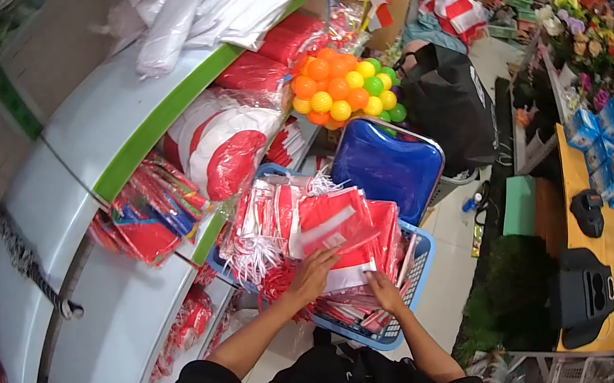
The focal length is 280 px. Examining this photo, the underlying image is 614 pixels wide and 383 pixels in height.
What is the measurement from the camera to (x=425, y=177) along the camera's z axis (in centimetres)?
84.0

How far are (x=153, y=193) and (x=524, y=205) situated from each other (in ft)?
5.40

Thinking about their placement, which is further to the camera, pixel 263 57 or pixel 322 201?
pixel 322 201

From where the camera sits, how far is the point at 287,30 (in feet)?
2.49

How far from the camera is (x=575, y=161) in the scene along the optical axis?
0.83 meters

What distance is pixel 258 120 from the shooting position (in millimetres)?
676

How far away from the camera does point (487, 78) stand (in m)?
2.06

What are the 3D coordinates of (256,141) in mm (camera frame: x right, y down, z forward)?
(-122, -118, 668)

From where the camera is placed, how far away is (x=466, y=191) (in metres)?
1.47

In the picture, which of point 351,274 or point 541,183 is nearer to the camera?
point 351,274

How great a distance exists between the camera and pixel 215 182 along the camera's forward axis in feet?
2.07

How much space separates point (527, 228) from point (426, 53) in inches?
41.40

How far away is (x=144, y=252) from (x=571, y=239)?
1.33 meters

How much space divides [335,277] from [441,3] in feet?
7.08

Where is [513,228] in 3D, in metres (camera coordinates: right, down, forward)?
(1.059, 0.220, 1.174)

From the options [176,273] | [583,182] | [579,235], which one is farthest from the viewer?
[583,182]

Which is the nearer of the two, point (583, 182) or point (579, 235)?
point (579, 235)

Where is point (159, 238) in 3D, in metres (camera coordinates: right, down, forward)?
(-0.340, 0.112, 0.580)

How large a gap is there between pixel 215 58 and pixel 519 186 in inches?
64.46

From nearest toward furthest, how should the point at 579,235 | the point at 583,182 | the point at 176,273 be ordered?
the point at 176,273 → the point at 579,235 → the point at 583,182

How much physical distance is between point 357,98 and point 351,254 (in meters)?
0.43

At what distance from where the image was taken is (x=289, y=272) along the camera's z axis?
690mm

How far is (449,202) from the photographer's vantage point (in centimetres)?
150.9
